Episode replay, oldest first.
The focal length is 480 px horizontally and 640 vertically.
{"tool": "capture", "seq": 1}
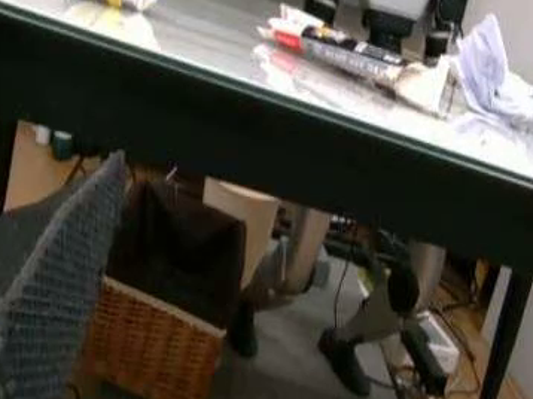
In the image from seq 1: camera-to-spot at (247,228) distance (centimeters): 140.5
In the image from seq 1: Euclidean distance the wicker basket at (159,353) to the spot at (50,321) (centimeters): 98.0
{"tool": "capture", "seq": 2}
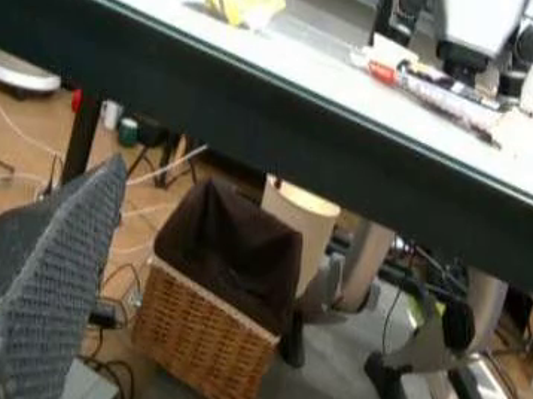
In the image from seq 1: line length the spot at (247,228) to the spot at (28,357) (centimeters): 132.4
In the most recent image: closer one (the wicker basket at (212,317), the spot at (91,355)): wicker basket at (212,317)
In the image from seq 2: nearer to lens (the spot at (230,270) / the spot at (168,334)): spot at (168,334)
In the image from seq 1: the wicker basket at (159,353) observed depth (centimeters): 102.5
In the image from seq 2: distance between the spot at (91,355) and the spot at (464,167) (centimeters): 115.2
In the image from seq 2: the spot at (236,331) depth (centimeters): 103.4
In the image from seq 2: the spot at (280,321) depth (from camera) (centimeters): 103.7
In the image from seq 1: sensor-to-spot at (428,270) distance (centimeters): 113.0
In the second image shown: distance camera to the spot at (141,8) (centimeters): 27.8
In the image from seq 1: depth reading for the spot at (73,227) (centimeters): 9.6
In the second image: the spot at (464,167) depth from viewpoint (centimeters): 27.6
